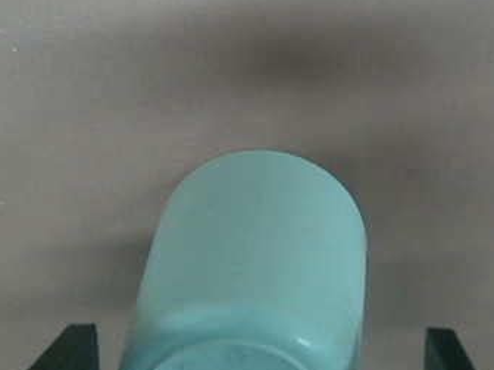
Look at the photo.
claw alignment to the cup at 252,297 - Left: 0 cm; up: 3 cm
